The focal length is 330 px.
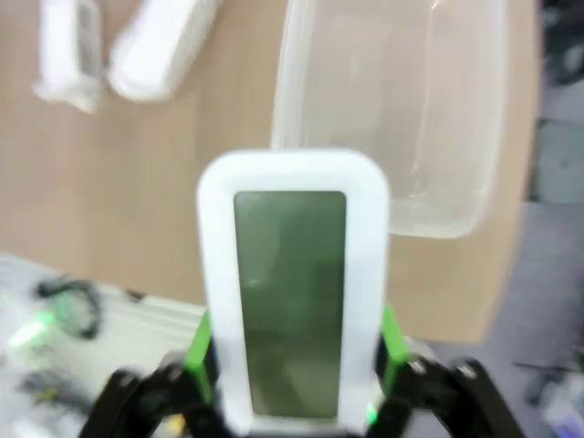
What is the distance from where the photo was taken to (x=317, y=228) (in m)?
0.11

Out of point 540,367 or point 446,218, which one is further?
point 540,367

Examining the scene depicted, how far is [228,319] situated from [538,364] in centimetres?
208.8

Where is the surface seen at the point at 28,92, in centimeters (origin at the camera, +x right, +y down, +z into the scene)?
(-43.4, -21.8, 39.0)

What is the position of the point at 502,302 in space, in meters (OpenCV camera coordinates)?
(1.004, 0.370, 1.342)

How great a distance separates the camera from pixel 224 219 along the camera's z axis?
0.355 ft

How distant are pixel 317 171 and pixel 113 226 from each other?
42.6 cm

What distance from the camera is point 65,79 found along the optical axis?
1.011ft

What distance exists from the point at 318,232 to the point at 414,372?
0.179 ft

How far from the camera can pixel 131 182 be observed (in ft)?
1.36

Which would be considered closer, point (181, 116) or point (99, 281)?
point (181, 116)

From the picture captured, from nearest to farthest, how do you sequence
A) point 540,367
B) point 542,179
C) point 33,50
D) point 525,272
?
point 33,50
point 542,179
point 525,272
point 540,367

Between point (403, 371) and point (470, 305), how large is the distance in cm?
39.8

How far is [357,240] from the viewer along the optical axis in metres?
0.11

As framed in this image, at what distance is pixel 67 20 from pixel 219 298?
421mm

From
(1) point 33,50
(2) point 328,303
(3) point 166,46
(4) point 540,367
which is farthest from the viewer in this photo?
(4) point 540,367

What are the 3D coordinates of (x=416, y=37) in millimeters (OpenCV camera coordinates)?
(151, -228, 341)

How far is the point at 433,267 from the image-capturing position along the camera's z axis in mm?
410

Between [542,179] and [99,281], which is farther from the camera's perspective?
[542,179]

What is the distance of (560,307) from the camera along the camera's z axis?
1.32 metres

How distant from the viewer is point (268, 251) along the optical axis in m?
0.11

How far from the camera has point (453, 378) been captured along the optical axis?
8.8 centimetres

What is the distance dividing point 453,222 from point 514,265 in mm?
1328
